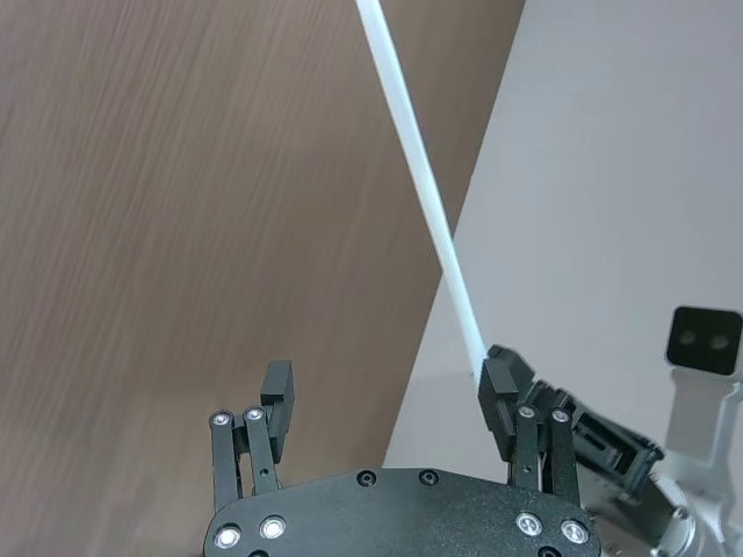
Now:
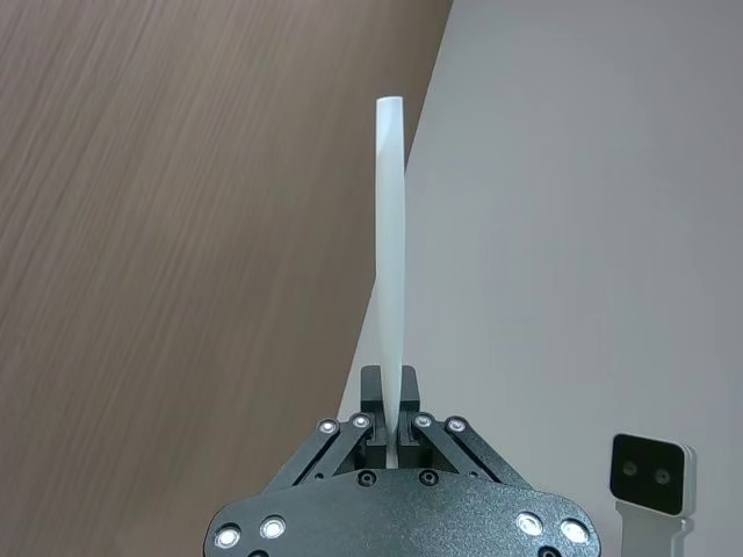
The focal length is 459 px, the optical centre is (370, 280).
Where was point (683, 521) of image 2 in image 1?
[735, 384]
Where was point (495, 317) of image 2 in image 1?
[585, 233]
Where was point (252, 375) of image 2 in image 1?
[342, 275]
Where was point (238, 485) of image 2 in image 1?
[332, 372]
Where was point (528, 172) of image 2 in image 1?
[632, 77]
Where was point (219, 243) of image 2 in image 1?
[309, 148]
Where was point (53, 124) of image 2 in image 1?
[170, 35]
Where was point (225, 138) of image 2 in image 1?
[311, 49]
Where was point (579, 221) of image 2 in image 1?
[688, 126]
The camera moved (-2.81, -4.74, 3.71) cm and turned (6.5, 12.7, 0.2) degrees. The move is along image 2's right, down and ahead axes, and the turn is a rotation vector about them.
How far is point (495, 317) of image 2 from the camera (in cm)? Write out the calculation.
Match in image 1: (585, 233)
Lens distortion: small
With the camera's turn undone = (585, 233) rotated by (-6.5, -12.7, -0.2) degrees = (470, 286)
Disparity in y = 286 − 317 = -31 px
Pixels from centre = 286 − 280 = 6 px
Depth = (focal length × move down − pixels from centre × move ahead) / disparity = (459 × (-4.74) − 6 × 3.71) / (-31) = (-2175.66 − 22.26) / (-31) = -2197.92 / (-31) = 70.9 cm
